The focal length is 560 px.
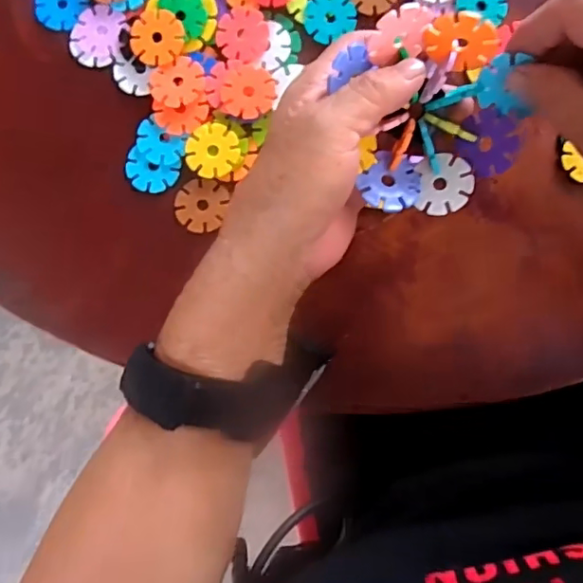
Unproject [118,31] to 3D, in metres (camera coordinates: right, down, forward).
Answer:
(-0.104, -0.158, 0.342)

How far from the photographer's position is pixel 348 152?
0.740 feet

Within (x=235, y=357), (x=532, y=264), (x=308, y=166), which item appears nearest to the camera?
(x=308, y=166)

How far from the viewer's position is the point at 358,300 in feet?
1.104

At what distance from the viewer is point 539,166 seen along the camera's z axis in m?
0.319

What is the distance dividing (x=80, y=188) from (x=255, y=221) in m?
0.166

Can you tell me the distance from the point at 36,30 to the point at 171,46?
0.282ft

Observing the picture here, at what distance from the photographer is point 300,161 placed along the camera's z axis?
0.723ft

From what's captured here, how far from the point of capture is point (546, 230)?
0.323 meters

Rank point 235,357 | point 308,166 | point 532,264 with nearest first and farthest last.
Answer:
point 308,166
point 235,357
point 532,264

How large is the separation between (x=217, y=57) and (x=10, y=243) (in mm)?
163

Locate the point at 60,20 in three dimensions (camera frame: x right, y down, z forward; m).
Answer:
(-0.141, -0.166, 0.346)

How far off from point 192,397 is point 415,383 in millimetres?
150

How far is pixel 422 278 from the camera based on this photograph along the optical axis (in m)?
0.332

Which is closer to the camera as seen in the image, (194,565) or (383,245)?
(194,565)

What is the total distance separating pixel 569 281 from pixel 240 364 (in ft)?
0.675

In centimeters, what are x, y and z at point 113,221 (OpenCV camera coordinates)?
(-10.4, -4.2, 34.3)

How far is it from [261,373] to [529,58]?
18.6 centimetres

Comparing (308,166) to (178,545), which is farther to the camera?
(178,545)

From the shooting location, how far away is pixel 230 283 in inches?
9.33

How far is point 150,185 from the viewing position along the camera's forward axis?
1.123 ft

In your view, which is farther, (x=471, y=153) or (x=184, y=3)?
(x=184, y=3)

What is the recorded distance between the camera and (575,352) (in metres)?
0.323
